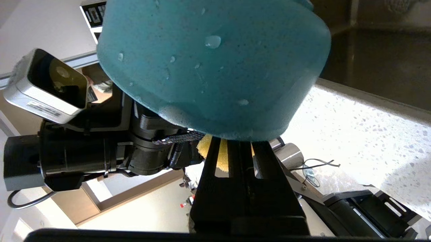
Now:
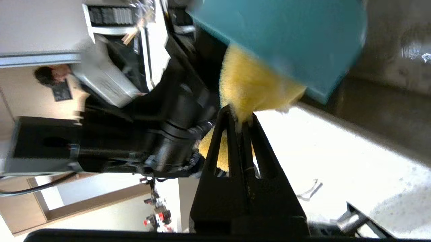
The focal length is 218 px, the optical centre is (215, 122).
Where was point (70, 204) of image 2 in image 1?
[117, 194]
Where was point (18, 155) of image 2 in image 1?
[7, 176]
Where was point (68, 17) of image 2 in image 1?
[72, 22]
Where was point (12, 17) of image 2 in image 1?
[24, 33]
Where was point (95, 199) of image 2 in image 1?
[137, 188]
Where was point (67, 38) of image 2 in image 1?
[76, 42]
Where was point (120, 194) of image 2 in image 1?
[158, 180]
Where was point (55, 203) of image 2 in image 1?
[103, 195]
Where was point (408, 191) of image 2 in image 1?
[420, 159]
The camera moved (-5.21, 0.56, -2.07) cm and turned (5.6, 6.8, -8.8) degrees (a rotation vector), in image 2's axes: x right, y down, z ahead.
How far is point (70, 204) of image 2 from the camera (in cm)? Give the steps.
In image 1: (117, 194)
Lens distortion: small
Without the rotation = (117, 194) rotated by (-5.6, -6.8, 8.8) degrees = (67, 204)
Disparity in x = 67 - 70 = -3 px, too small to triangulate
Depth by eye ≈ 365.8 cm
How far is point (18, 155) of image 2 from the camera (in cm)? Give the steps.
In image 1: (7, 176)
Lens distortion: small
Without the rotation = (7, 176) rotated by (-5.6, -6.8, 8.8) degrees = (-64, 168)
Disparity in x = -64 - 18 = -82 px
Pixels from centre = -64 - 215 = -279 px
Depth = (focal length × move right - pixels from centre × move ahead) / disparity = (218 × (-5.21) - (-279) × (-2.07)) / (-82) = (-1135.78 - 577.53) / (-82) = -1713.31 / (-82) = 20.9 cm
